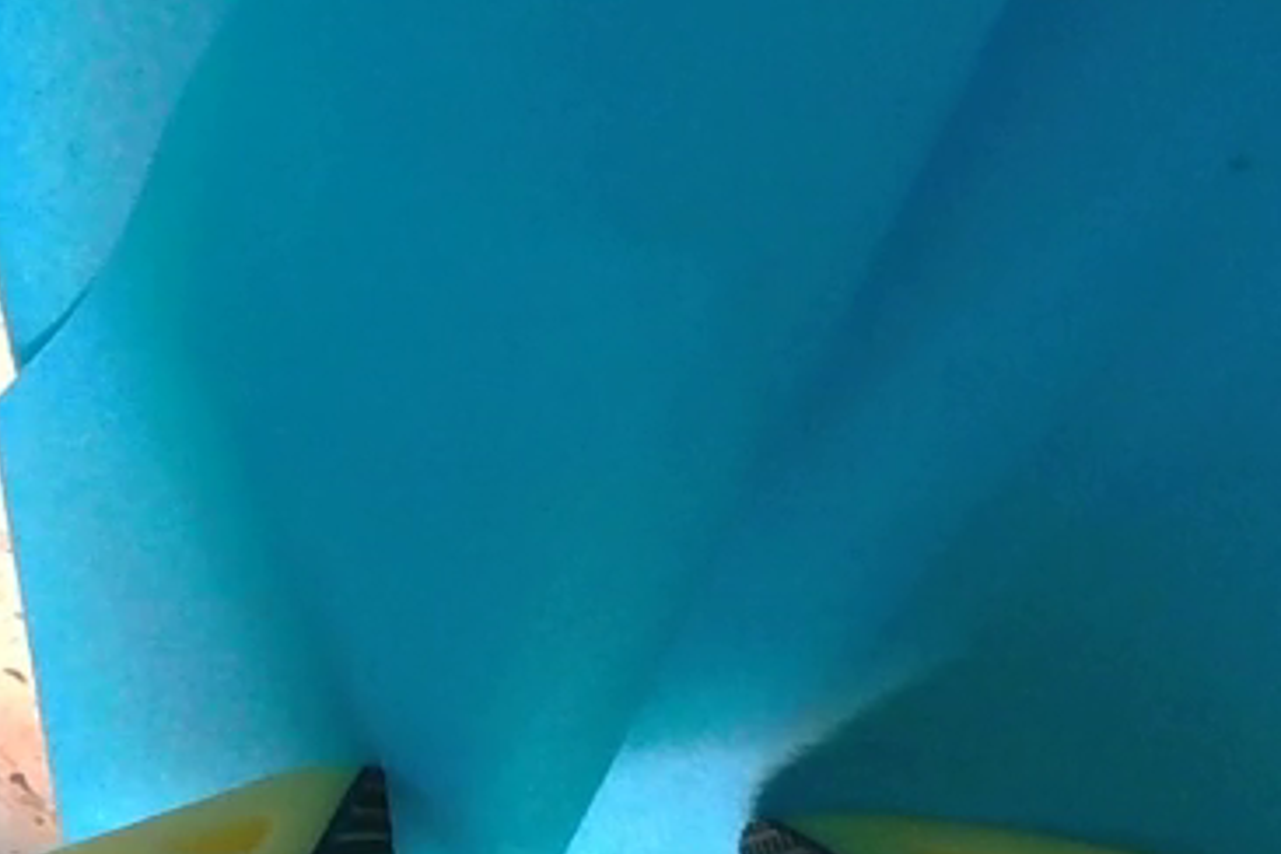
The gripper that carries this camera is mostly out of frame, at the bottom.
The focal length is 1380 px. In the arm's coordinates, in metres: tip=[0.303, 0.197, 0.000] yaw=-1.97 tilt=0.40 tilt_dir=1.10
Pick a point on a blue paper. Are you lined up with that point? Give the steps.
Blue paper: pixel (873, 127)
Where the gripper would land: (611, 824)
Gap right in the image ≈ 0.014 m
Gap up in the image ≈ 0.051 m
Image right, in the arm's axes = (cos(yaw), sin(yaw)) = (cos(-1.97), sin(-1.97)) = (-0.389, -0.921)
Image up, in the arm's axes = (-sin(yaw), cos(yaw)) = (0.921, -0.389)
Move = gap right × image right + gap up × image up = 0.014 × (-0.389, -0.921) + 0.051 × (0.921, -0.389) = (0.042, -0.033) m
Target = tip + move = (0.303, 0.197) + (0.042, -0.033) = (0.345, 0.164) m
Distance to move = √(0.042² + (-0.033)²) = 0.053 m
Lined up (within 0.02 m)? 0.053 ≥ 0.02, so no
